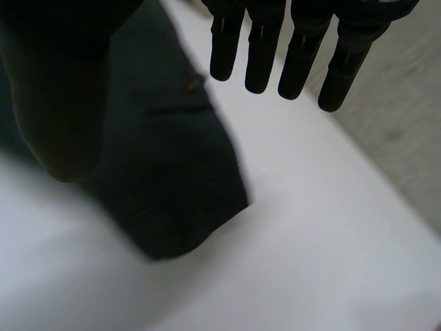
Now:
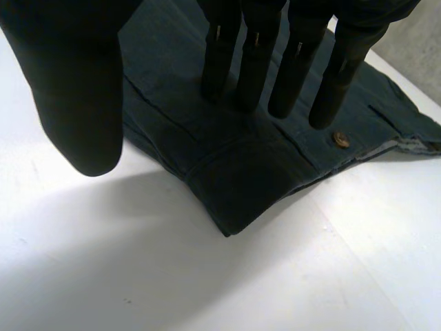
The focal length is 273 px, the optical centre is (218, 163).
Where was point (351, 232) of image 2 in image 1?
out of view
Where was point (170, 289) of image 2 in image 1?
out of view
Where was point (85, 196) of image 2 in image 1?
out of view
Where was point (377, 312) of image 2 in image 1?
out of view
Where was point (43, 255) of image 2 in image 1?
out of view
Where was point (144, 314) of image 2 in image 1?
out of view
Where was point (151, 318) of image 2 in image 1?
out of view
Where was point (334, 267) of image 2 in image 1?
out of view
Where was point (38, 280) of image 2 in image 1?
out of view
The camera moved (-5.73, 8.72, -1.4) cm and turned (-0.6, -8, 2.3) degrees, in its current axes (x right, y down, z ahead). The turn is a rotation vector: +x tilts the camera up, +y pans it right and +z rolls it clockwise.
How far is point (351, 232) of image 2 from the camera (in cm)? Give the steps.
Match in image 1: out of view, so can't triangulate
Estimated depth ~ 19.9 cm
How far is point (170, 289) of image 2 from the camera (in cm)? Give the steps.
Match in image 1: out of view, so can't triangulate
Estimated depth ~ 14.0 cm
